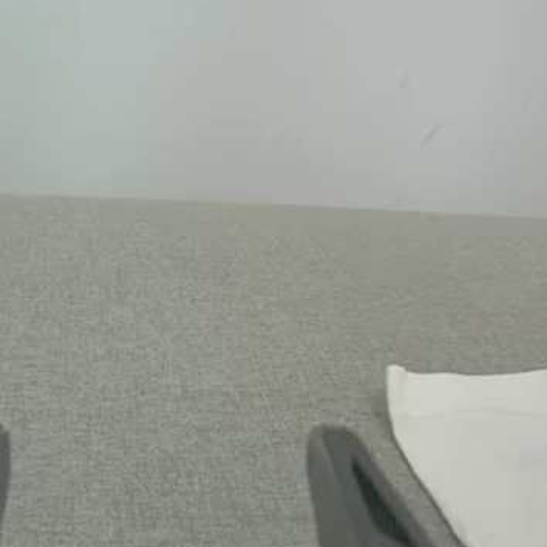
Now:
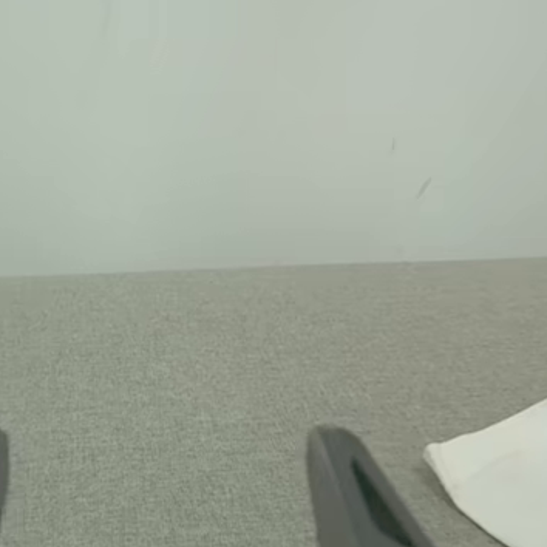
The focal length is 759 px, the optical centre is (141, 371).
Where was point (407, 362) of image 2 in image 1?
[422, 327]
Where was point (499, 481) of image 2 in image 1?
[543, 490]
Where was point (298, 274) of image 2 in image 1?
[293, 213]
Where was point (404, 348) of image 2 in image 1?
[418, 310]
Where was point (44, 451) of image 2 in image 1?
out of view
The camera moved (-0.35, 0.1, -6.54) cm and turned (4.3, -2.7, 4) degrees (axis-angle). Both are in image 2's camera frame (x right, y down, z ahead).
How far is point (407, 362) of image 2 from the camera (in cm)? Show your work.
Match in image 1: (422, 327)
Lens distortion: small
Without the rotation = (422, 327) rotated by (-4.3, 2.7, -4) degrees = (461, 363)
Disparity in x = 461 - 407 = 54 px
Pixels from centre = 461 - 141 = 320 px
Depth = (focal length * move right - pixels from centre * move ahead) / disparity = (759 * (-0.35) - 320 * (-6.54)) / 54 = (-265.65 - (-2092.8)) / 54 = 1827.15 / 54 = 33.8 cm
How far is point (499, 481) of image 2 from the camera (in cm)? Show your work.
Match in image 1: (543, 490)
Lens distortion: small
Without the rotation = (543, 490) rotated by (-4.3, 2.7, -4) degrees = (606, 522)
Disparity in x = 606 - 499 = 107 px
Pixels from centre = 606 - 141 = 465 px
Depth = (focal length * move right - pixels from centre * move ahead) / disparity = (759 * (-0.35) - 465 * (-6.54)) / 107 = (-265.65 - (-3041.1)) / 107 = 2775.45 / 107 = 25.9 cm
